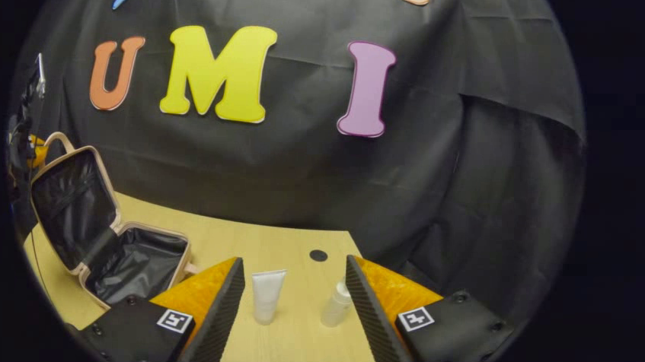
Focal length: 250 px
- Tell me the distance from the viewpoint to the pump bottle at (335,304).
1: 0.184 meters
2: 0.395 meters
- 2: 0.395 meters
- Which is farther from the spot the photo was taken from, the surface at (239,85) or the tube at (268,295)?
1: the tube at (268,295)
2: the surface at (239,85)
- 2: the surface at (239,85)
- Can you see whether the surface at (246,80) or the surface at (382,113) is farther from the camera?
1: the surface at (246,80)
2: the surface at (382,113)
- 2: the surface at (382,113)
